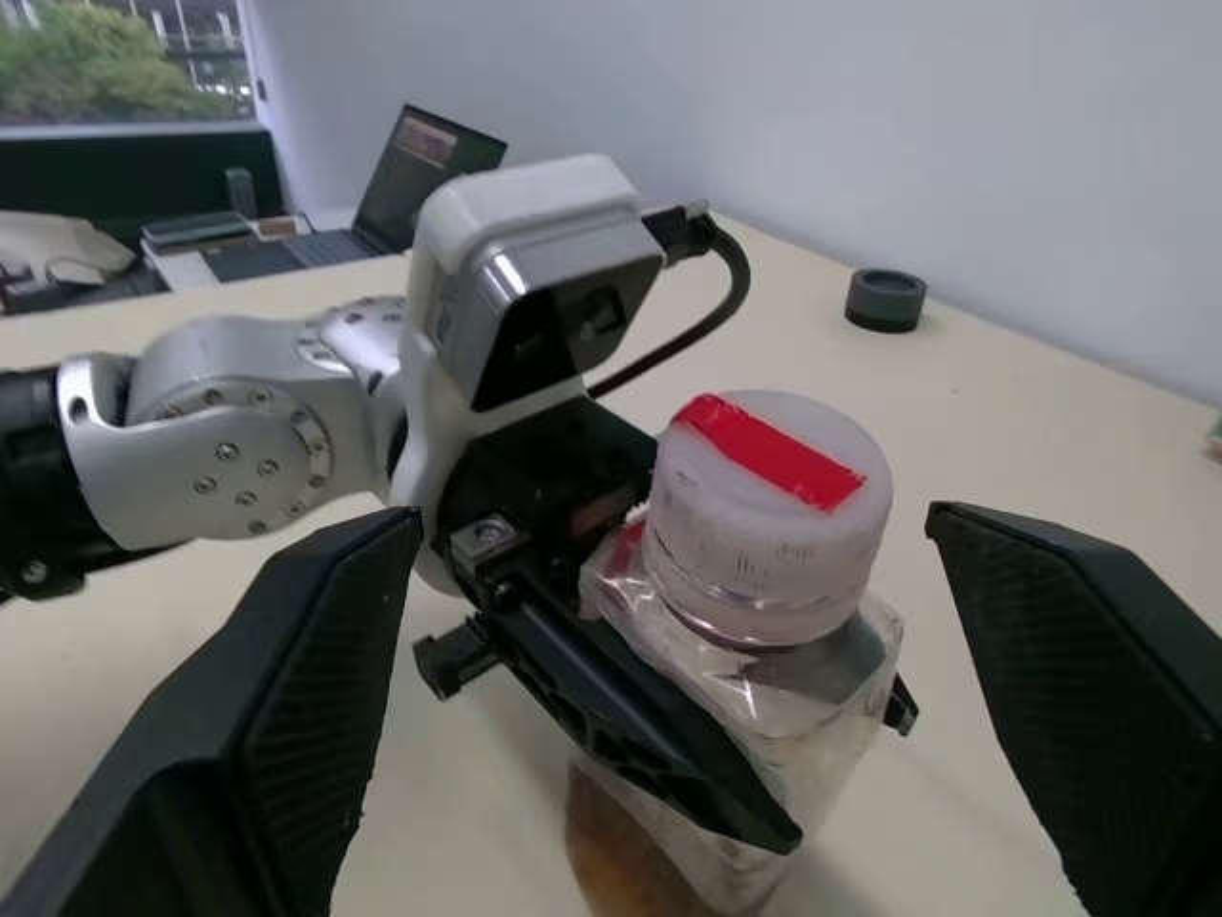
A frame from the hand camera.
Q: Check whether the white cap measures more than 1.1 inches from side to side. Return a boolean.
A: True
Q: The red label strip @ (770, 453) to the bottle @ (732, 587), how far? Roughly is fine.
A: 1 inch.
